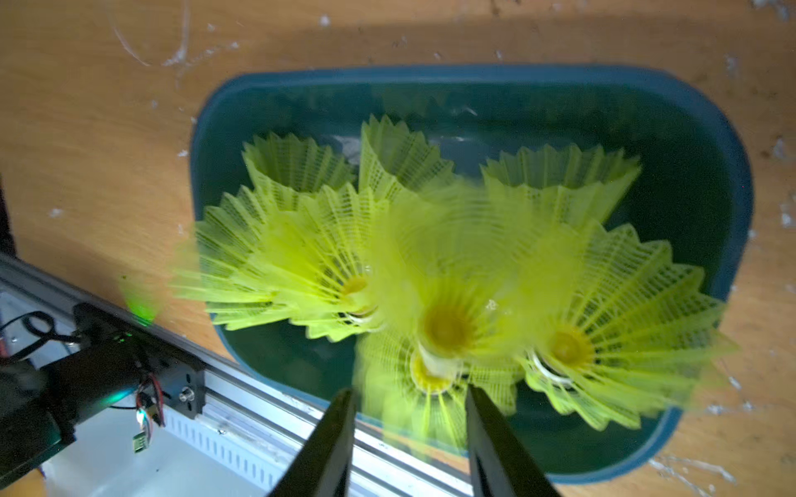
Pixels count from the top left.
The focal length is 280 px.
What is the lateral distance, with direction, from the gripper tips to the motion-blurred shuttlecock at (x=623, y=332)? -> 0.085 meters right
how far ahead of the gripper tips is the motion-blurred shuttlecock at (x=623, y=332) along its axis -> approximately 0.020 meters
Wrist camera view: which way, up or down, to aim the gripper at the motion-blurred shuttlecock at (x=623, y=332)? -> up
